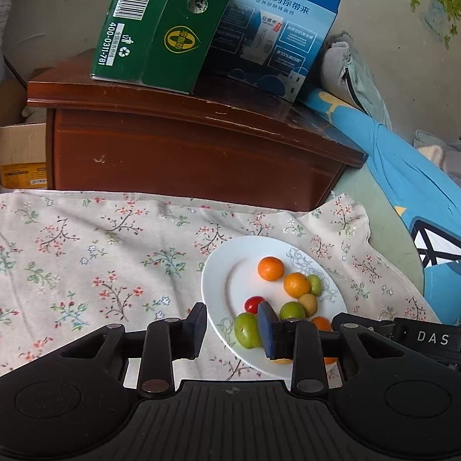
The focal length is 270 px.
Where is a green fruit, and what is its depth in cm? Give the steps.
Pixel: (247, 330)
Opposite edges: (243, 312), (250, 349)
Apparent span = sqrt((250 - 243)^2 + (349 - 312)^2) = 38 px
Physical span ≈ 3.6 cm
Distance = focal length * physical span / apparent span = 270 * 3.6 / 38 = 25.6 cm
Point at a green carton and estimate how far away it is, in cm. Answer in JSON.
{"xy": [155, 39], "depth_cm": 19.2}
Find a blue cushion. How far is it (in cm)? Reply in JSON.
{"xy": [428, 213], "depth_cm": 29.7}
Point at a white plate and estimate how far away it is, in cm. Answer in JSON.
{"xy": [229, 284], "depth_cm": 30.8}
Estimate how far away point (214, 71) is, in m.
0.459
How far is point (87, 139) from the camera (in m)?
0.255
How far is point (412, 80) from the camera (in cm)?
69.4
